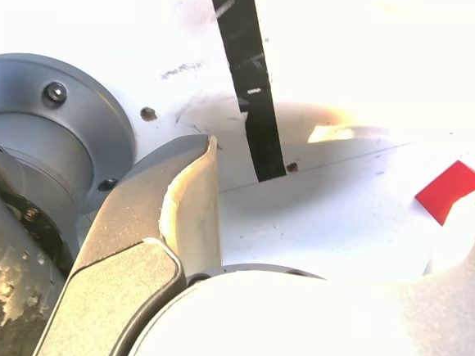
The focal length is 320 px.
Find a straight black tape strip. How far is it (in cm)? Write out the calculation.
Position in the image: (251, 101)
Edge pixels: (231, 77), (266, 68)
Apparent size = √((266 - 231)² + (77 - 68)²) = 36 px
Physical size ≈ 2.0 cm
Depth = focal length · physical size / apparent size = 320 · 2.0 / 36 = 17.8 cm
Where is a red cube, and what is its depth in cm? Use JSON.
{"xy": [448, 191], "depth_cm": 23.1}
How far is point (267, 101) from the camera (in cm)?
19.3
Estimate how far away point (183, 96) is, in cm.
18.6
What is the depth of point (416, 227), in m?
0.276
